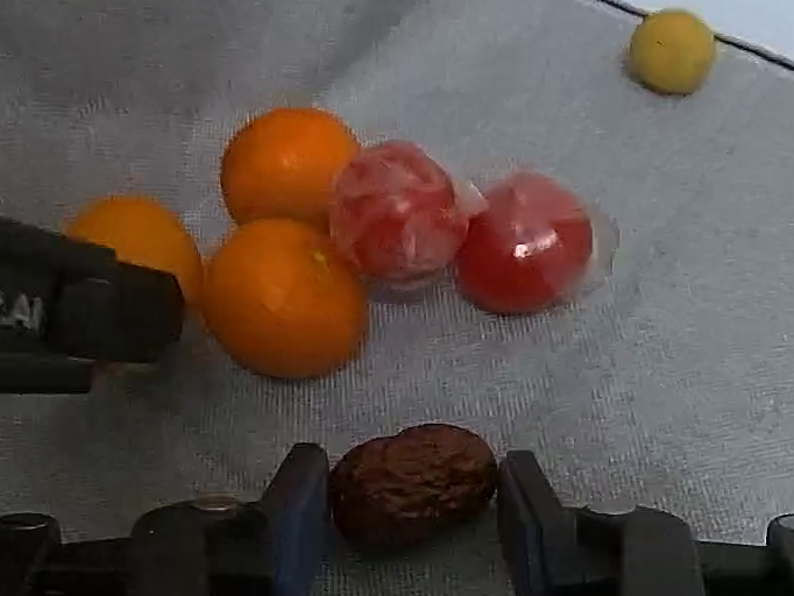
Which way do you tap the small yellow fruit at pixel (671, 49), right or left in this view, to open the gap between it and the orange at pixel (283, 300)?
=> right
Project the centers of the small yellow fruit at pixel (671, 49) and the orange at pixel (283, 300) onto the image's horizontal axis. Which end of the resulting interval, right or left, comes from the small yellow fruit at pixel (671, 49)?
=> right
